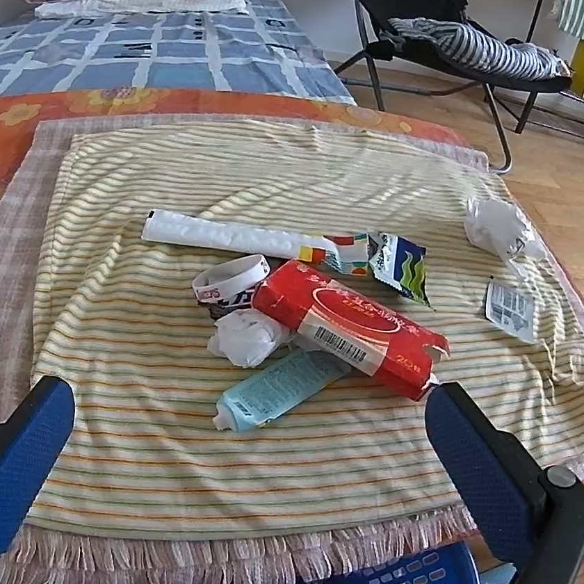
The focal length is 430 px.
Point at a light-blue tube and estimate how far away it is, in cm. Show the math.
Location: (272, 392)
Edge pixels: (266, 367), (291, 409)
Apparent span = √((291 - 266)² + (409 - 367)²) = 49 px
Physical span ≈ 3.4 cm
Depth = focal length · physical span / apparent span = 430 · 3.4 / 49 = 29.8 cm
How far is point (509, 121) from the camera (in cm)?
162.7
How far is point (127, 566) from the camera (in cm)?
20.0
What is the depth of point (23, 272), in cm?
34.4
